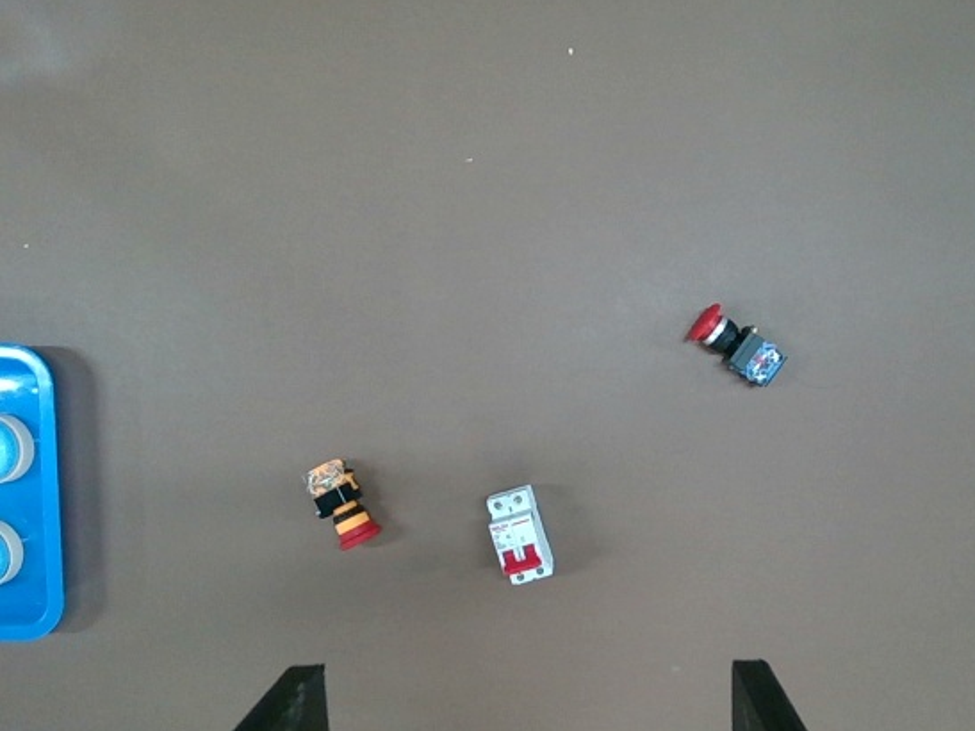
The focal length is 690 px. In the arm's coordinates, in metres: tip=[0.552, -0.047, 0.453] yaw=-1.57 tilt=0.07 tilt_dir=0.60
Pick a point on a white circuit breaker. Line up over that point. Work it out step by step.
White circuit breaker: at (517, 526)
Going straight down, the gripper lands at: (576, 458)
Error right in the image ≈ -0.046 m
Error up in the image ≈ -0.049 m
Image right, in the arm's axes = (cos(yaw), sin(yaw)) = (cos(-1.57), sin(-1.57)) = (0.001, -1.000)
Image up, in the arm's axes = (-sin(yaw), cos(yaw)) = (1.000, 0.001)
Move = error right * image right + error up * image up = -0.046 * (0.001, -1.000) + (-0.049) * (1.000, 0.001) = (-0.049, 0.046) m
New position = tip + move = (0.552, -0.047) + (-0.049, 0.046) = (0.503, -0.001) m
Distance to move = sqrt((-0.049)^2 + 0.046^2) = 0.067 m
Lined up to begin with (within 0.02 m)? 0.067 >= 0.02, so no
